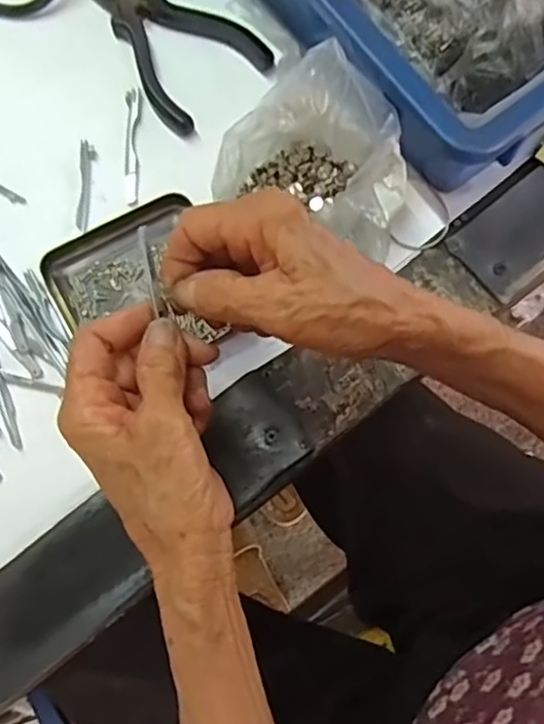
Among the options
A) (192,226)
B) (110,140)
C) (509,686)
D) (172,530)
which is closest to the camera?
(172,530)

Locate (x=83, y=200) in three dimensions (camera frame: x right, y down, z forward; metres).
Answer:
(-0.116, -0.098, 0.400)

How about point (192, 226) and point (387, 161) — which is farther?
point (387, 161)

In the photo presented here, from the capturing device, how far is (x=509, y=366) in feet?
0.933

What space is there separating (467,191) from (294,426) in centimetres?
18.5

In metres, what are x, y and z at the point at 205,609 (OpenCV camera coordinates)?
(-0.027, 0.101, 0.249)

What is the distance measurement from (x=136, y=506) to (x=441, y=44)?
334 millimetres

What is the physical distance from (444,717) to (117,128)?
39.5 centimetres

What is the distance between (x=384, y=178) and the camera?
1.243 feet

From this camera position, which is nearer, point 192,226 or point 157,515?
point 157,515

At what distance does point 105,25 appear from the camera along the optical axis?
44.2 centimetres

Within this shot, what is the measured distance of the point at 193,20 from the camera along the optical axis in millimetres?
443

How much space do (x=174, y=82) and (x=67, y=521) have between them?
0.288m

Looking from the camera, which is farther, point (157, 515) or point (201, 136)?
point (201, 136)

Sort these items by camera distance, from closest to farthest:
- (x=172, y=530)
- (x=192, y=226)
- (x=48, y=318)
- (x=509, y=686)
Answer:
(x=172, y=530) < (x=192, y=226) < (x=509, y=686) < (x=48, y=318)

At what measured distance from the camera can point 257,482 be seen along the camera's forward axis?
334mm

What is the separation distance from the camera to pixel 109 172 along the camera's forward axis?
408 mm

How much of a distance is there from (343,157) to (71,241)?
171 mm

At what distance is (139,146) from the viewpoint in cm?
41.6

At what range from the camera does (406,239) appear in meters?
0.393

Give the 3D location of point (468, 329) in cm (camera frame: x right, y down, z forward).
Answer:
(8.2, -1.3, 27.4)

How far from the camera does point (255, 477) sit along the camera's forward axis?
335mm

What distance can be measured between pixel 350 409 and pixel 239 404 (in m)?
0.063
